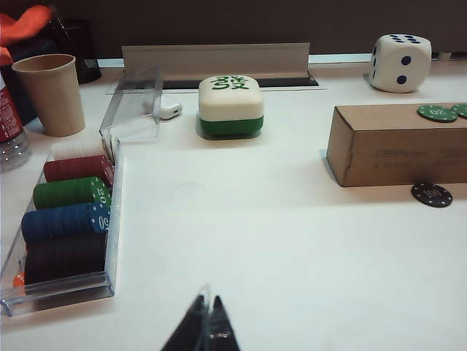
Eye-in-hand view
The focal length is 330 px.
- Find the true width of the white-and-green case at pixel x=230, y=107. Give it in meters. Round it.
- Close to 0.08 meters.
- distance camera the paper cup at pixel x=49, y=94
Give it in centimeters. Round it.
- Somewhere near 42 centimeters.
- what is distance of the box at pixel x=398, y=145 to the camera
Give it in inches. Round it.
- The box at pixel x=398, y=145 sits about 13 inches away.
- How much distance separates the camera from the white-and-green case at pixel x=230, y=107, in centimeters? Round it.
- Around 42 centimeters.
